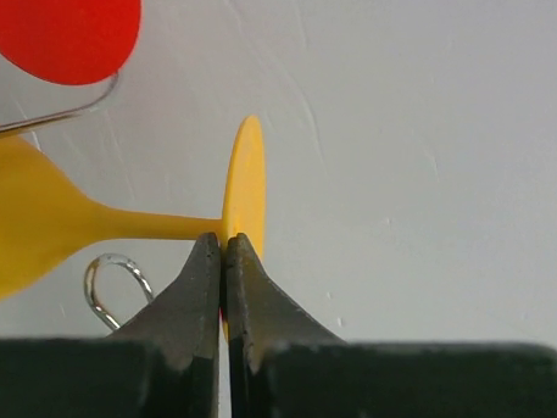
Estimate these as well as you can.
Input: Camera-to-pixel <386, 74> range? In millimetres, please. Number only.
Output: 318
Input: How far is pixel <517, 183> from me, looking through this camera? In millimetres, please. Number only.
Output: 323
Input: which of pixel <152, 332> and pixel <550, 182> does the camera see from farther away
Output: pixel <550, 182>
